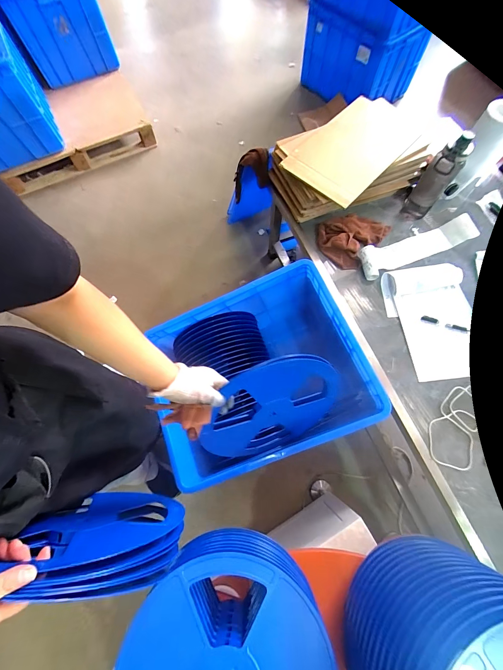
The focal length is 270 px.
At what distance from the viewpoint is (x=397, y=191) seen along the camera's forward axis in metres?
0.948

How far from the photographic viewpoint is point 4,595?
0.282m

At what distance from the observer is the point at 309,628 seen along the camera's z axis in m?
0.417

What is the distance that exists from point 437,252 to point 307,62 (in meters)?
1.507

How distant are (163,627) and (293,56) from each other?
251.8 centimetres

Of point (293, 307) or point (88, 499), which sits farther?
point (293, 307)

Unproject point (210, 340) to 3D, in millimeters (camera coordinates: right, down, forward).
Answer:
(-133, 17, 886)

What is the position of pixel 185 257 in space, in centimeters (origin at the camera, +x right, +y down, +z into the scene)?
(-34.3, -40.4, 142.5)

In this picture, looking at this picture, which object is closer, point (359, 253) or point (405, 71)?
point (359, 253)

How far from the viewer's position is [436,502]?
986mm

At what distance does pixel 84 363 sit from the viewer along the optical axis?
0.471m

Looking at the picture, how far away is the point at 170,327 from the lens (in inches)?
34.44

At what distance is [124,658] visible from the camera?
1.318 ft

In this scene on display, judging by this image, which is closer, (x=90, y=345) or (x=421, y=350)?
(x=90, y=345)

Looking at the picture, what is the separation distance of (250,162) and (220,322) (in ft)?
1.780

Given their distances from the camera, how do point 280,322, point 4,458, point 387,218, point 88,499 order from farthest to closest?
point 280,322
point 387,218
point 88,499
point 4,458

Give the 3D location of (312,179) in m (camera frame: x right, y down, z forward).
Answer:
(0.184, -0.471, 0.825)

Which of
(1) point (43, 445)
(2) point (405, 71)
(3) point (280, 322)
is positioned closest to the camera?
(1) point (43, 445)

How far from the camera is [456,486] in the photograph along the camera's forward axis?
652 mm

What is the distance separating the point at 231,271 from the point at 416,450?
1067 millimetres

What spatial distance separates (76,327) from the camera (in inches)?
13.46

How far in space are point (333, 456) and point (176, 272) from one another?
1.138 m

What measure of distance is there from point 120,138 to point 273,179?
1.301 meters
